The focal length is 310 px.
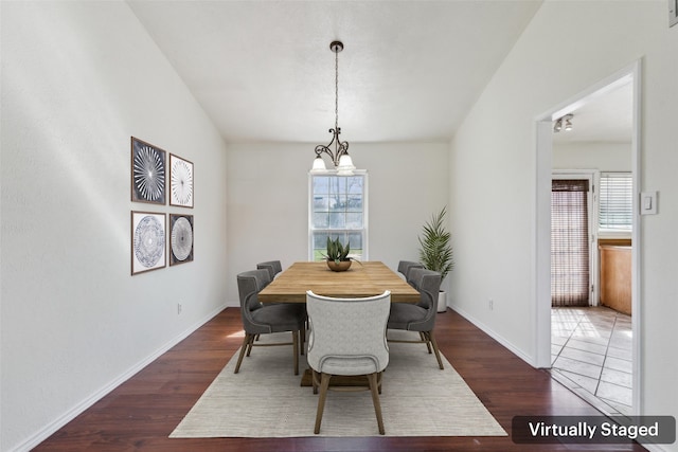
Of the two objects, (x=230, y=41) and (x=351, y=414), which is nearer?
(x=351, y=414)

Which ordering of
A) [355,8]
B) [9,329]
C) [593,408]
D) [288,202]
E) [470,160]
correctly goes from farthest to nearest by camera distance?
[288,202]
[470,160]
[355,8]
[593,408]
[9,329]

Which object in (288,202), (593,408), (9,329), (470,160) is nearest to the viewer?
(9,329)

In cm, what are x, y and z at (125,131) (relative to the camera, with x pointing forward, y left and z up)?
(258, 178, 79)

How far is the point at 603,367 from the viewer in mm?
2686

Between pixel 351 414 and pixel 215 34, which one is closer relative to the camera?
pixel 351 414

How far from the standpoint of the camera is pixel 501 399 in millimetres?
2213

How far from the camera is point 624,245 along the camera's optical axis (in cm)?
479

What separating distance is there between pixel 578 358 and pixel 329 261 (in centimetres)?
248

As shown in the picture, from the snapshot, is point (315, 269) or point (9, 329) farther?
point (315, 269)

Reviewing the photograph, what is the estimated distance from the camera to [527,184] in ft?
9.36

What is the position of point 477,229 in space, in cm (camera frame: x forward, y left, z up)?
(393, -176, -4)

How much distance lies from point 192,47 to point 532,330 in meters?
4.18

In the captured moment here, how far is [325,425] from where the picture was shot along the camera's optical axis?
194cm

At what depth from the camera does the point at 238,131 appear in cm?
454

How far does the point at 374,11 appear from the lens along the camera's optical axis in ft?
8.93

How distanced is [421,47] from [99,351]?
383cm

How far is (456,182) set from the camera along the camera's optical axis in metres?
4.62

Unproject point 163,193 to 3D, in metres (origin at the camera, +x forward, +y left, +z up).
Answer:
(3.12, 1.76, 0.33)

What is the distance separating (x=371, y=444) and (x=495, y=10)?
349cm

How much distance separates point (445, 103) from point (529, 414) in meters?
3.40

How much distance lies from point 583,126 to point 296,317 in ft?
14.9

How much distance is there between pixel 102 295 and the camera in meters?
2.32
